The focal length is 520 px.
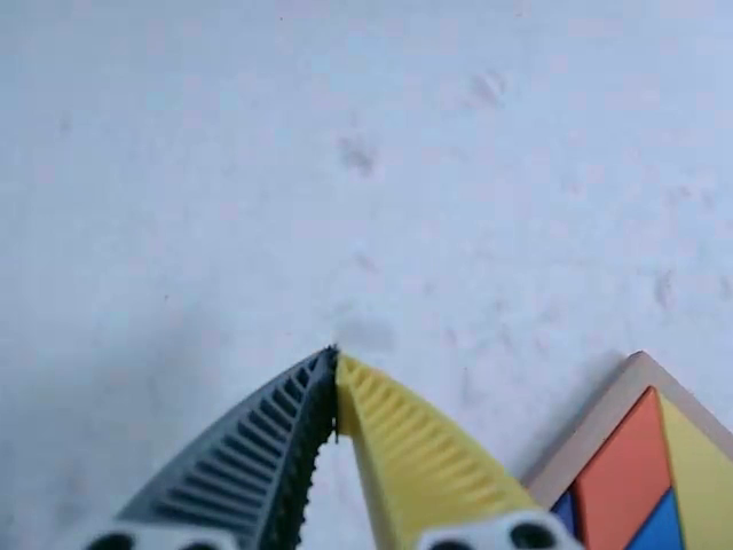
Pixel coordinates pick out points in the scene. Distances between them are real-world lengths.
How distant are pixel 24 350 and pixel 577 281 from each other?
0.210 metres

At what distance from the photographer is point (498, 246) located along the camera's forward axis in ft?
0.719

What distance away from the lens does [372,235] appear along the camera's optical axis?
0.213m

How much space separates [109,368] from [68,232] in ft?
0.187

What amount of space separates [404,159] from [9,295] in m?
0.162

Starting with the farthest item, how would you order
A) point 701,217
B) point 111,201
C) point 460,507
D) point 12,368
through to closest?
point 701,217, point 111,201, point 12,368, point 460,507

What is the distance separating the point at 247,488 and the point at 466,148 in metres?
0.191

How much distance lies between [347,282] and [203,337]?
0.188 ft

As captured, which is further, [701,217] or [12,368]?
[701,217]

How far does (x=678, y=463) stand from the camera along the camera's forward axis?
0.182 metres

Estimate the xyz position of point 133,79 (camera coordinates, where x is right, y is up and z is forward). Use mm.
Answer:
(-103, 86, 228)

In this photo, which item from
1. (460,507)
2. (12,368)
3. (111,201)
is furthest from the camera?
(111,201)

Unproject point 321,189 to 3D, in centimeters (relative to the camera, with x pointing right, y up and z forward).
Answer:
(-1.9, 3.6, 21.8)

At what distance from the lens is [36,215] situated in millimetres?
197

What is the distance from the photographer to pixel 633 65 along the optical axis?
275 mm

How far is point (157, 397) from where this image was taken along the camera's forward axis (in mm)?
176

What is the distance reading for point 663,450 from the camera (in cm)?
18.3

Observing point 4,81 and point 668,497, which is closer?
point 668,497

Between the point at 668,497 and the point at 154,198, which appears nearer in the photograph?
the point at 668,497

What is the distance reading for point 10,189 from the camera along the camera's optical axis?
0.200m

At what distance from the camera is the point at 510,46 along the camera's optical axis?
0.268 meters

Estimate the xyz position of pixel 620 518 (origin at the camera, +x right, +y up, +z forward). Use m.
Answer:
(0.084, -0.080, 0.172)

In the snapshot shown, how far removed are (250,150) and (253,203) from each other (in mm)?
26
